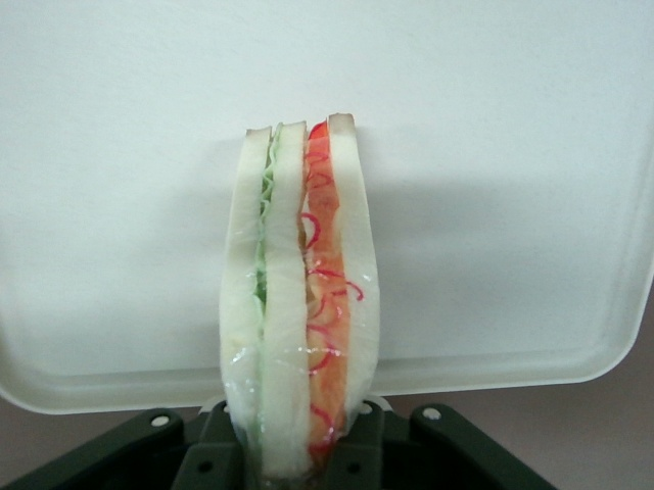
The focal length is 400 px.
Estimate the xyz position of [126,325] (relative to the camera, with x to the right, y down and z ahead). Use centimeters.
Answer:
(-11.3, 4.1, 21.8)

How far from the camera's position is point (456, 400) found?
25.7cm

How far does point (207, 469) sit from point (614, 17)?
0.25 m

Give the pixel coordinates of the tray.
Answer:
(510, 153)

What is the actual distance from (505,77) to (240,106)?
130 millimetres

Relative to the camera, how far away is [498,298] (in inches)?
9.19

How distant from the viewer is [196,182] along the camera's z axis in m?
0.20

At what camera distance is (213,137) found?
191 millimetres

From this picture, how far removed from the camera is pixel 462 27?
184 millimetres

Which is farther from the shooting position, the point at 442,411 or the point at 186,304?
the point at 186,304

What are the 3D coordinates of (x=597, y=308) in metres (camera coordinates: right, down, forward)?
(0.165, 0.036, 0.243)

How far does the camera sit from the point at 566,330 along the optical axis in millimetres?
246

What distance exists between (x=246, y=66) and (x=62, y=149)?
0.314ft

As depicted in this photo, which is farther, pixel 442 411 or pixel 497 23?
pixel 497 23

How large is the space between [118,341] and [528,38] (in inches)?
10.44

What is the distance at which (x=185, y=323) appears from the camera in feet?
0.72

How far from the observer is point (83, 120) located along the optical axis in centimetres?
18.3
